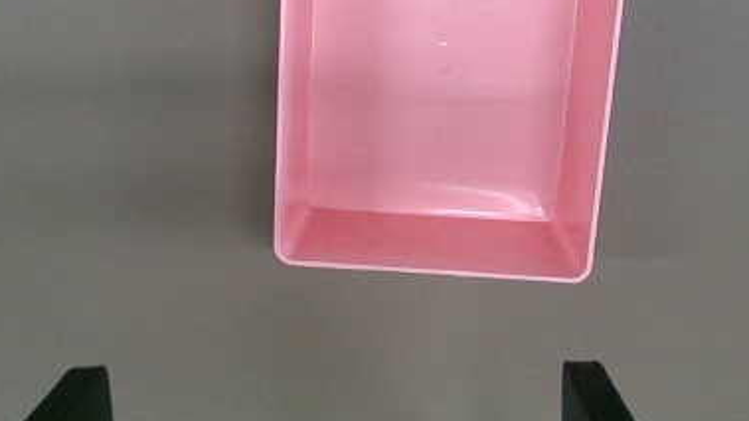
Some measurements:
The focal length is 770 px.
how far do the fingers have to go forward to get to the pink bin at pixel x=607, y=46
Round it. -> Estimated 40 centimeters.
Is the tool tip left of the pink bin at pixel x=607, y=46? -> Yes.
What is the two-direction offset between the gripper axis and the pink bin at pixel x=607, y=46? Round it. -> It's 17 centimeters right and 5 centimeters up.
